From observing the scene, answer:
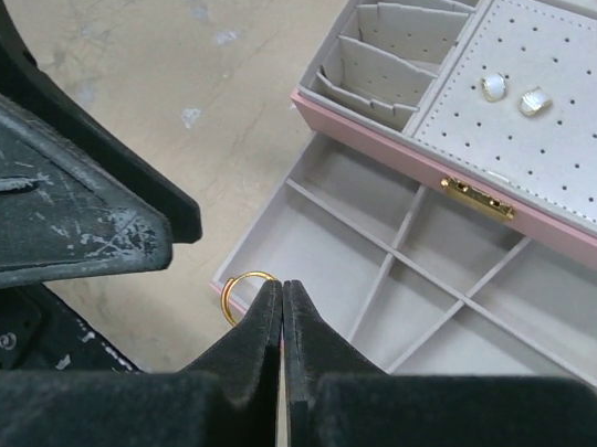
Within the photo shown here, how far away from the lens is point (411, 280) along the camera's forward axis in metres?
0.298

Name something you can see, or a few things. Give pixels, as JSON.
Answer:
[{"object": "thin gold ring", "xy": [241, 290]}]

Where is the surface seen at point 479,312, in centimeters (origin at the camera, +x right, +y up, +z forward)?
(10.2, -5.1, 27.2)

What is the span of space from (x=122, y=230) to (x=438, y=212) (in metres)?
0.227

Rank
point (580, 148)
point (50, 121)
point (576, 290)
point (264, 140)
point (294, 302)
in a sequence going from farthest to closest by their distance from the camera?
point (264, 140) → point (576, 290) → point (580, 148) → point (50, 121) → point (294, 302)

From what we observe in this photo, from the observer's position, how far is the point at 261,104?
1.191 feet

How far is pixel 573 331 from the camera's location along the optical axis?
0.269 meters

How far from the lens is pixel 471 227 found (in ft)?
0.963

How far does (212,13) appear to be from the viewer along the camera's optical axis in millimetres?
393

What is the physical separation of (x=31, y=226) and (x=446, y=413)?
0.109 meters

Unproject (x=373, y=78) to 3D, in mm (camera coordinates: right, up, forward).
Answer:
(43, 84, 283)

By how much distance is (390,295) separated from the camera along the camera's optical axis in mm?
300

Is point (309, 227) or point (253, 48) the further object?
point (253, 48)

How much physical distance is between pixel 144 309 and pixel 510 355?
0.825 ft

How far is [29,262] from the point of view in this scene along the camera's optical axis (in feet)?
0.369

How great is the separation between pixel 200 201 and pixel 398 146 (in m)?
0.170

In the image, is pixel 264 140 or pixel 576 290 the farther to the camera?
pixel 264 140

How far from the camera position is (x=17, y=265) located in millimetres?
112
